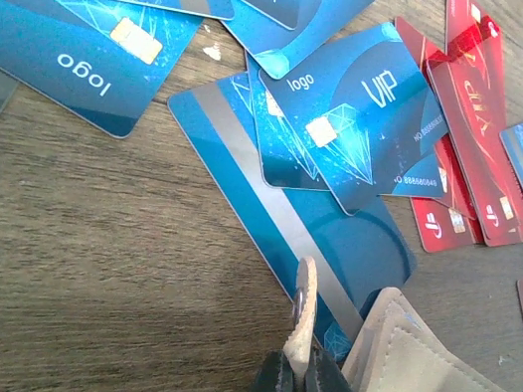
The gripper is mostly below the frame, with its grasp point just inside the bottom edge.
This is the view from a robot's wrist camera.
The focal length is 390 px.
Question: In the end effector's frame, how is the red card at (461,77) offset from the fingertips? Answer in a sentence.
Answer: It's 83 mm to the right, 60 mm up and 138 mm forward in the gripper's frame.

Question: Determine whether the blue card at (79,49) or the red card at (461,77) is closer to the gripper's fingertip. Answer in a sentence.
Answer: Of the blue card at (79,49) and the red card at (461,77), the one the claw is nearest to is the blue card.

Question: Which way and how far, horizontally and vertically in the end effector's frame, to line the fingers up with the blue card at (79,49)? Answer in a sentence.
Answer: The gripper should go 51 mm to the left and 72 mm up.

